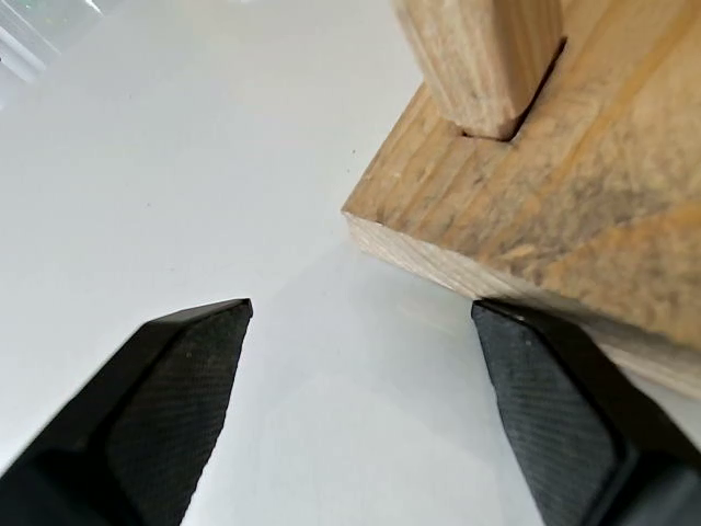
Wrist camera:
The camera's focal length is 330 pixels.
(1) Estimate depth: the point at [574, 180].
Options: 11.8cm | 5.0cm | 7.7cm | 3.2cm
Solution: 7.7cm
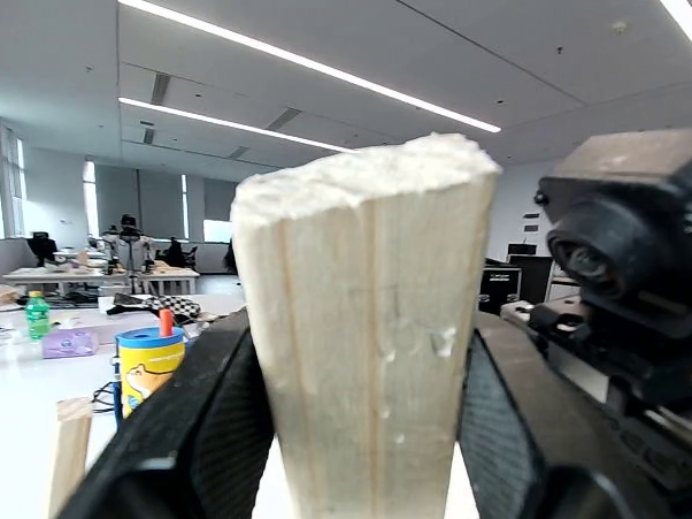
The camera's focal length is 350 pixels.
(2) Estimate depth: the point at [517, 351].
Options: 6.3cm | 9.6cm | 14.7cm
Solution: 6.3cm
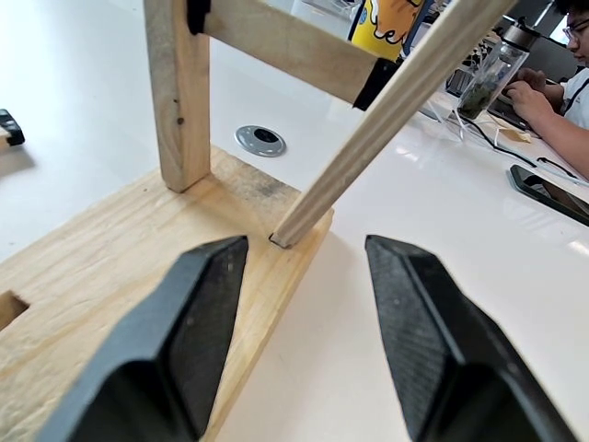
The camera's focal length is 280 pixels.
(3) Estimate depth: the point at [71, 221].
Options: 6.2cm | 10.1cm | 16.3cm | 3.9cm
Solution: 16.3cm
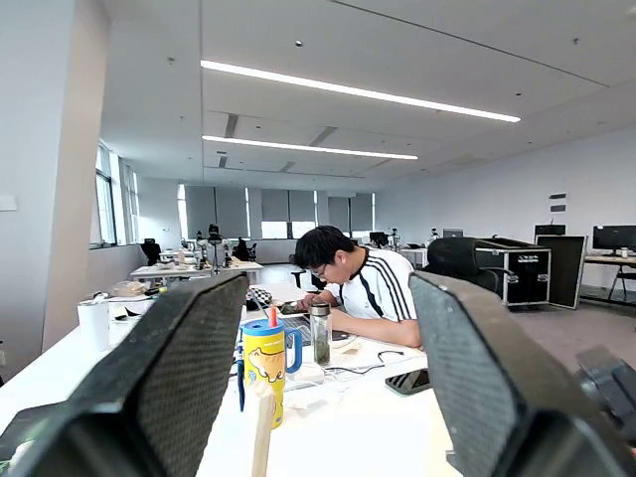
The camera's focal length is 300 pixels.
(4) Estimate depth: the point at [469, 362].
Options: 2.8cm | 1.3cm | 12.8cm | 6.0cm
Solution: 6.0cm
